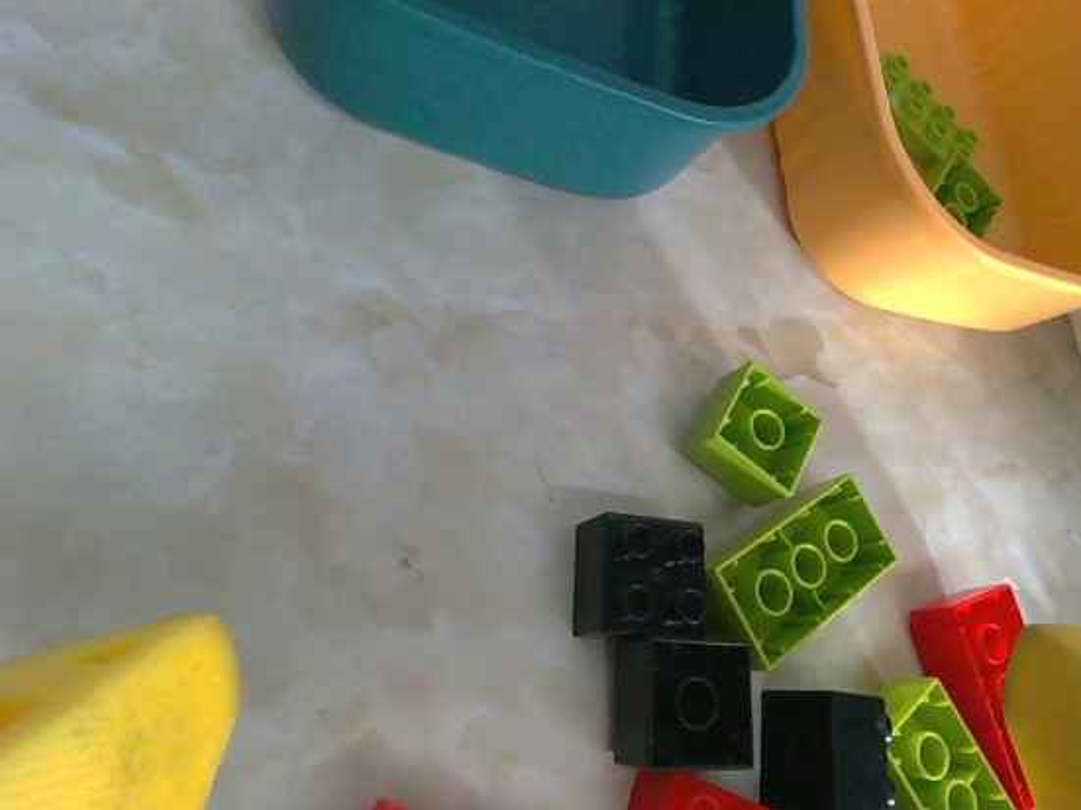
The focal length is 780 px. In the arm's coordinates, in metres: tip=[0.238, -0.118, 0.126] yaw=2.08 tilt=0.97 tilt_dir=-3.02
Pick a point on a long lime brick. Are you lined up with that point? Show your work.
Long lime brick: at (805, 569)
Where the gripper would land if lowered vertically: (392, 687)
Error right in the picture ≈ 0.117 m
Error up in the picture ≈ 0.035 m
Picture right, in the arm's axes = (cos(yaw), sin(yaw)) = (cos(2.08), sin(2.08)) = (-0.487, 0.873)
Picture up, in the arm's axes = (-sin(yaw), cos(yaw)) = (-0.873, -0.487)
Move = error right * picture right + error up * picture up = 0.117 * (-0.487, 0.873) + 0.035 * (-0.873, -0.487) = (-0.088, 0.085) m
Goal = tip + move = (0.238, -0.118) + (-0.088, 0.085) = (0.150, -0.033) m
Distance to move = sqrt((-0.088)^2 + 0.085^2) = 0.122 m
Lined up (within 0.02 m)? 0.122 >= 0.02, so no
